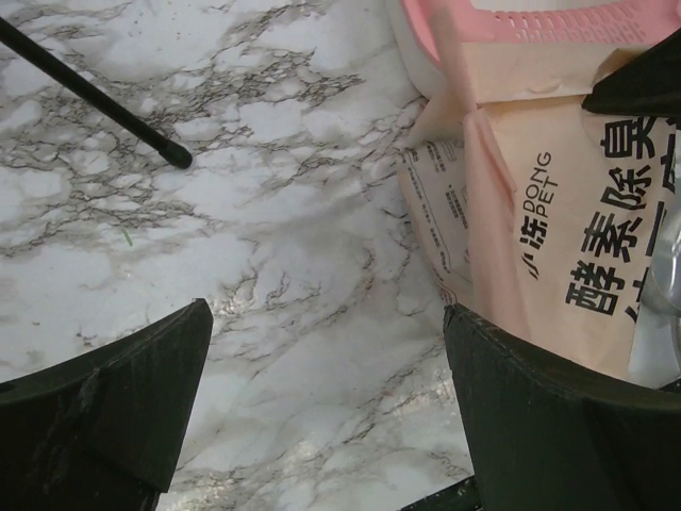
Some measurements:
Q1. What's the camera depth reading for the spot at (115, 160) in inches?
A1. 14.1 in

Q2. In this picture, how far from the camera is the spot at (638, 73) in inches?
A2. 8.0 in

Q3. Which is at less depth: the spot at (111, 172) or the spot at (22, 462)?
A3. the spot at (22, 462)

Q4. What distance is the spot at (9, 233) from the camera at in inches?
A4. 13.1 in

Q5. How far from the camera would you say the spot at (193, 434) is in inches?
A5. 12.9 in

